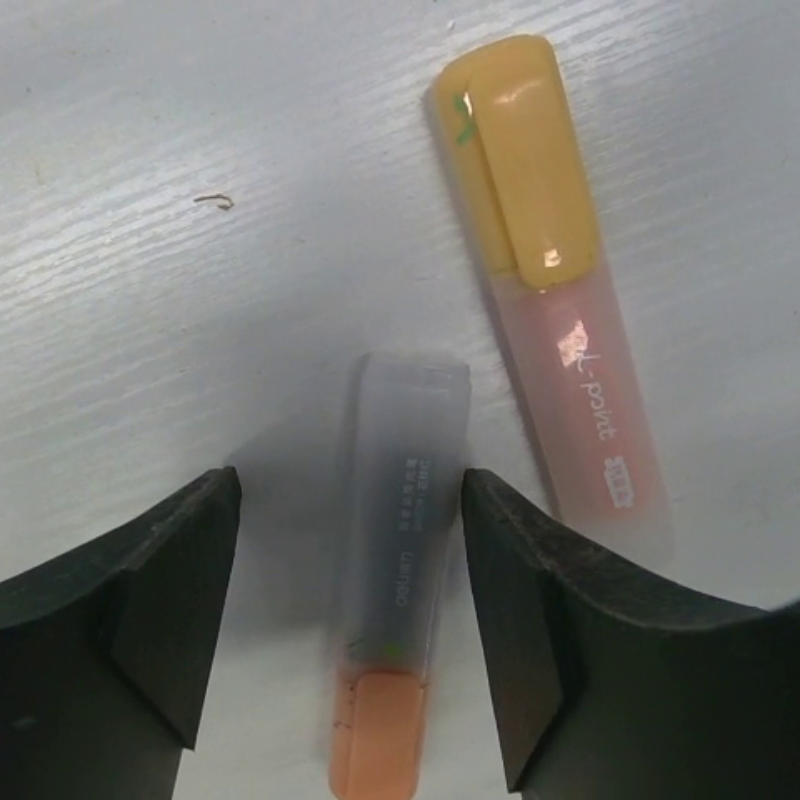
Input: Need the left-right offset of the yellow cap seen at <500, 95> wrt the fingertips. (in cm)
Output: It's 2.8 cm right.
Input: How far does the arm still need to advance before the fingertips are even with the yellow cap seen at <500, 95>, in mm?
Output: Approx. 34 mm.
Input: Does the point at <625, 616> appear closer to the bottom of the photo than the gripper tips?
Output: Yes.
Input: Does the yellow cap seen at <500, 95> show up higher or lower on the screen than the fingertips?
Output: In the shot, the yellow cap seen at <500, 95> appears higher than the fingertips.
